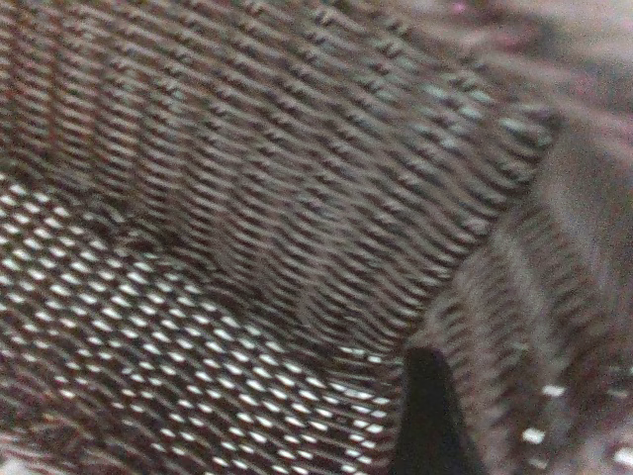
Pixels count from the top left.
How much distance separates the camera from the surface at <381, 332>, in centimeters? 25.0 centimetres
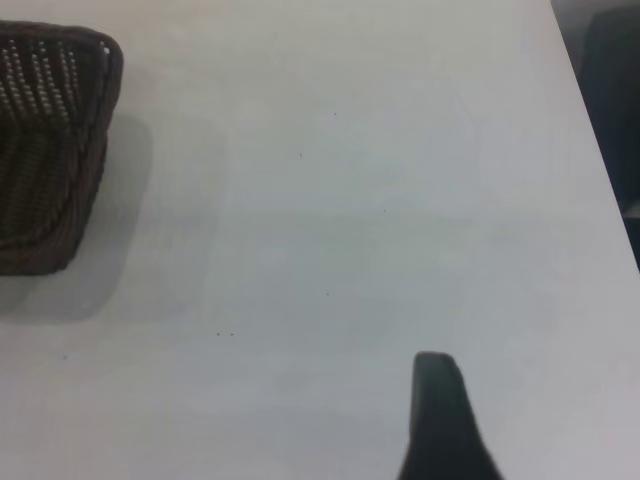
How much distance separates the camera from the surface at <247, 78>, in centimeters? 58.9 centimetres
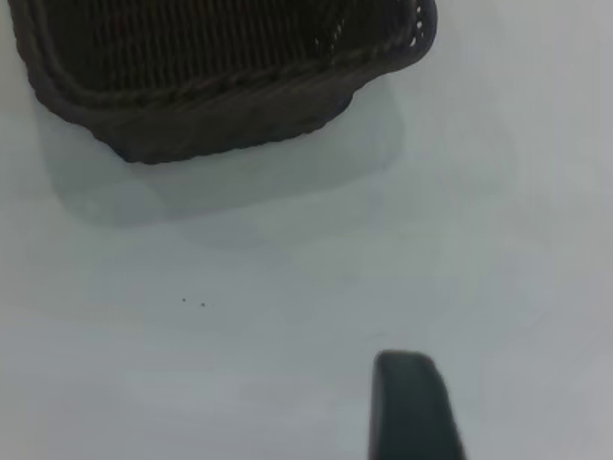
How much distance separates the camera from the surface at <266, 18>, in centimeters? 55.6 centimetres
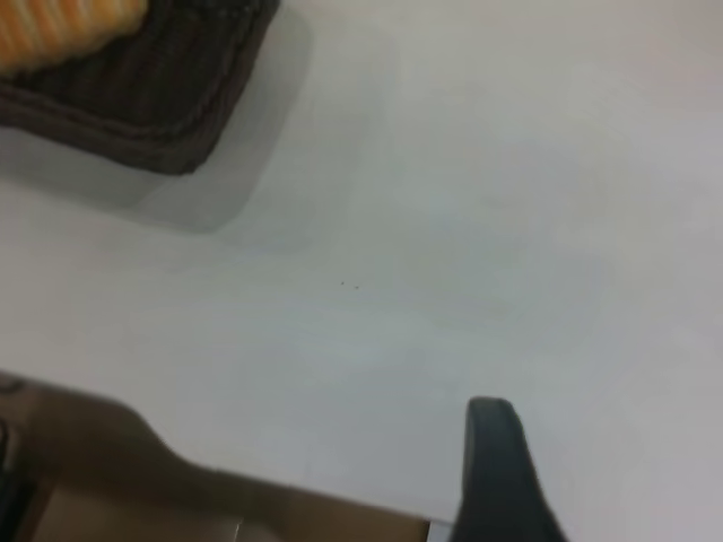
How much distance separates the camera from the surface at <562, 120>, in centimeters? 50.4 centimetres
